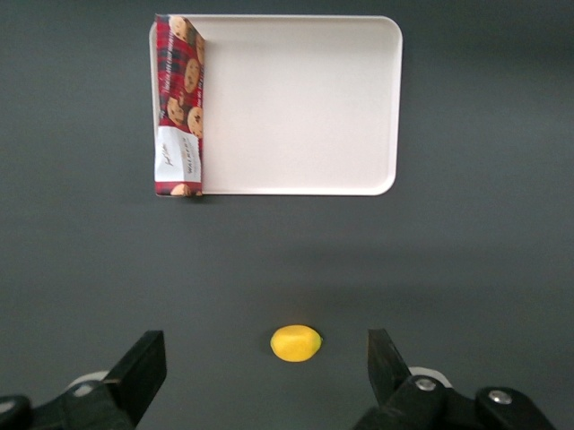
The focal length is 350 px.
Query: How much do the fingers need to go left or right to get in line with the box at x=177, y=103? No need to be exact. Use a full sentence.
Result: Seen from the wrist camera, the box at x=177, y=103 is offset from the fingertips by 14 centimeters to the left.
